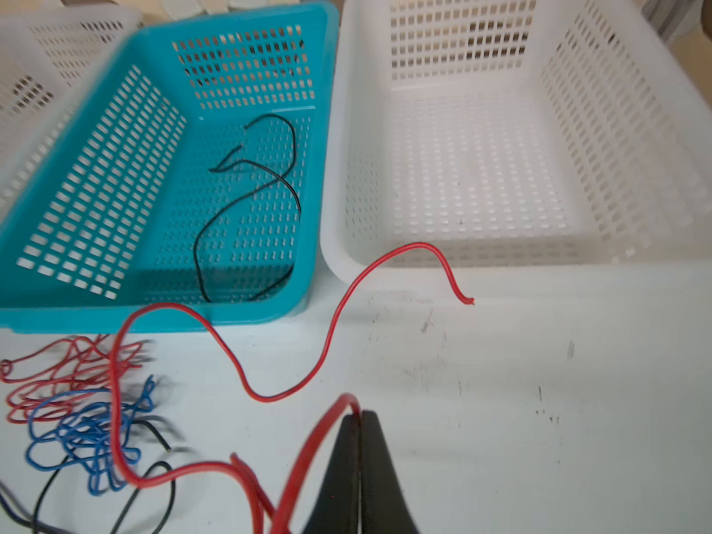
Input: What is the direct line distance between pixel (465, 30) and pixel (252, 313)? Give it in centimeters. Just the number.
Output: 39.6
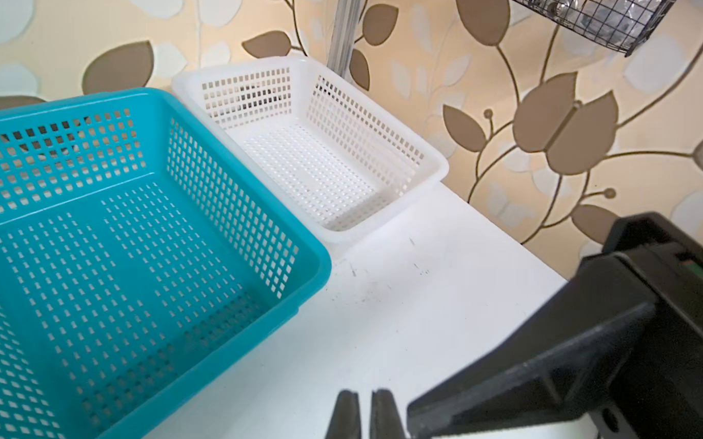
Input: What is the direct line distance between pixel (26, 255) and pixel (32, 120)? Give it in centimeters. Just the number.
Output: 13.5
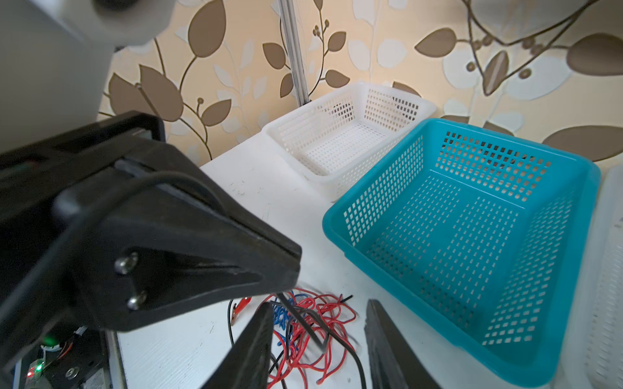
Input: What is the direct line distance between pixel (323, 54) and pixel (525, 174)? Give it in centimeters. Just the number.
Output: 54.9
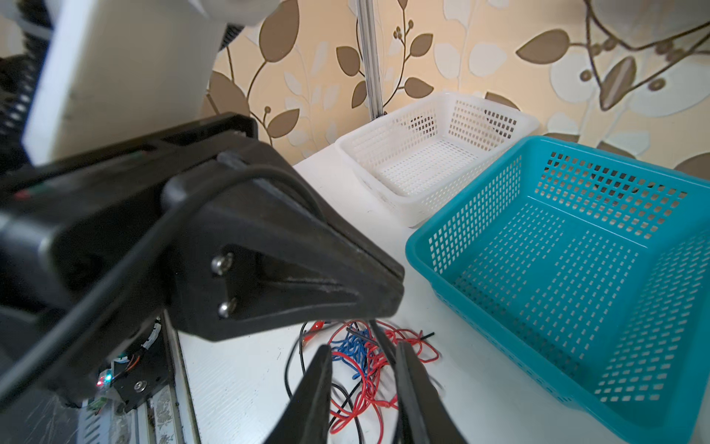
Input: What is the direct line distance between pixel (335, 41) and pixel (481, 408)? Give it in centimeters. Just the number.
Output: 80.4
